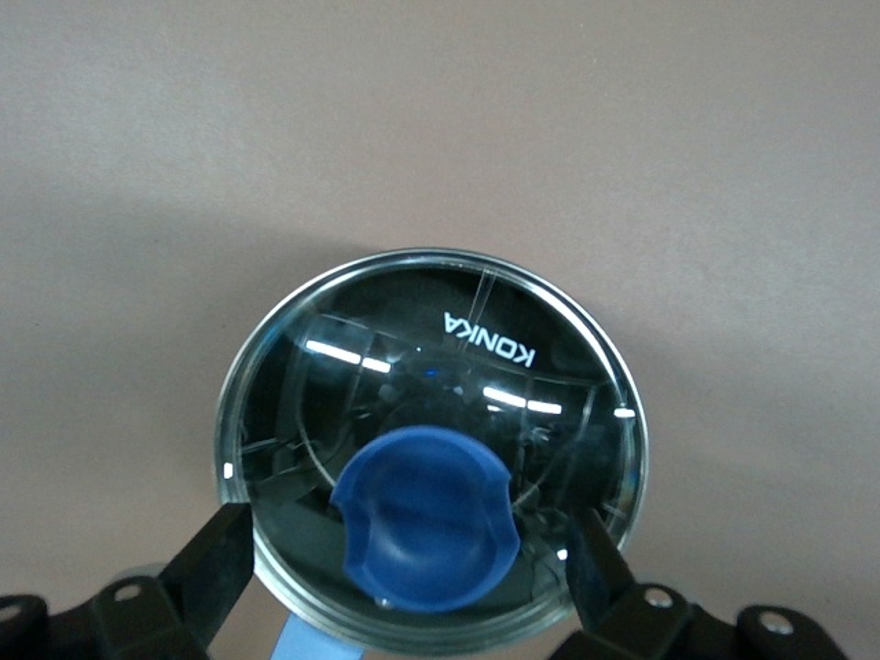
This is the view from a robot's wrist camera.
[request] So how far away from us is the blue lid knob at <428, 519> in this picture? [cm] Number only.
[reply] 16.5
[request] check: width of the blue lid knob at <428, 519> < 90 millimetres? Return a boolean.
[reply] True
